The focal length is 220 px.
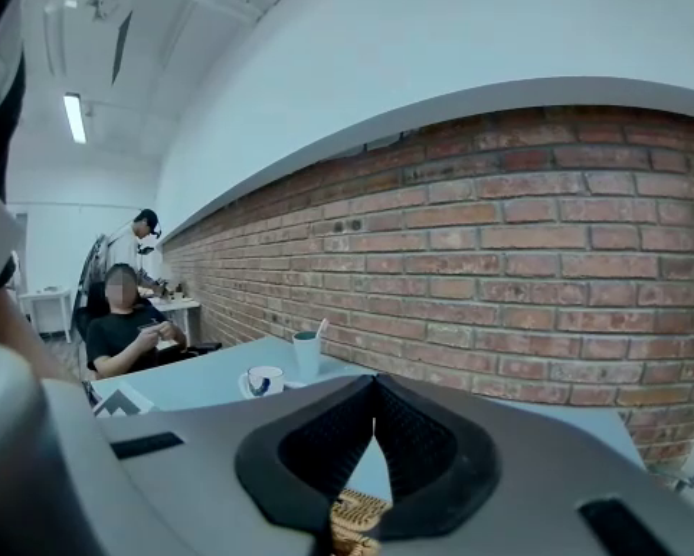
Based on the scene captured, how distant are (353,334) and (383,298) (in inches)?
6.43

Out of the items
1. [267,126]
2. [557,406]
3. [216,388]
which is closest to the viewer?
[557,406]

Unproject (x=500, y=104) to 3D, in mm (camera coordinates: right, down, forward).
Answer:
(297, -354, 297)

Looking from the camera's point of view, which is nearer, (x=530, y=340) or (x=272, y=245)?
(x=530, y=340)

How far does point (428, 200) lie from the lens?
1.600 ft

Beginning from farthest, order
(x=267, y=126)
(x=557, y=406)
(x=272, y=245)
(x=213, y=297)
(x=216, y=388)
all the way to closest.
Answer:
1. (x=213, y=297)
2. (x=272, y=245)
3. (x=267, y=126)
4. (x=216, y=388)
5. (x=557, y=406)

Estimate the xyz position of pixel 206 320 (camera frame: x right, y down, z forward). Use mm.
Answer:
(-1135, 341, 1631)

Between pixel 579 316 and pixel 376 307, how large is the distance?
1.623 feet

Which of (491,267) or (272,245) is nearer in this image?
(491,267)

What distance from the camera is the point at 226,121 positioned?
3.255 feet

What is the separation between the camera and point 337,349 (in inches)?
28.15

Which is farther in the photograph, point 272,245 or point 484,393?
point 272,245

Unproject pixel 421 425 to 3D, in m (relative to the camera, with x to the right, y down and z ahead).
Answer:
(0.024, 0.052, 0.065)

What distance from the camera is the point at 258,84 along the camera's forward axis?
0.776 m

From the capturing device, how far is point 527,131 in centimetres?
31.8

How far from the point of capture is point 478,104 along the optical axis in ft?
1.041

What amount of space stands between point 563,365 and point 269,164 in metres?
0.992

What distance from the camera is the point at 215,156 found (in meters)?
1.068

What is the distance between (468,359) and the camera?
449 mm

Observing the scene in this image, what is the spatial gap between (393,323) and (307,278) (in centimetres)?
36.1

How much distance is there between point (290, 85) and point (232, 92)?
0.714 metres

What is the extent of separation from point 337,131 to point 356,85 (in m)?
0.134

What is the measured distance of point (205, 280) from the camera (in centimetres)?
157.3
